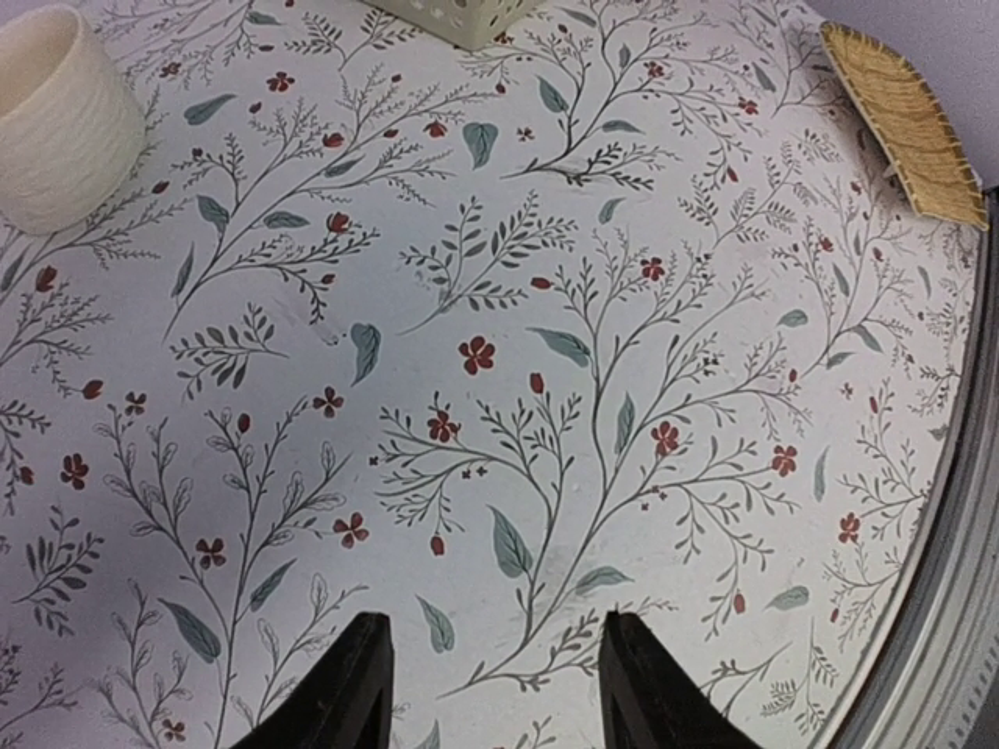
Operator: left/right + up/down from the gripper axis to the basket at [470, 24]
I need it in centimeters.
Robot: Left 1.6 cm, up 15.5 cm.
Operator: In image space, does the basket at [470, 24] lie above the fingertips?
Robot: Yes.
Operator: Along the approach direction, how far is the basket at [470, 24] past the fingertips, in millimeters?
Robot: About 271 mm.
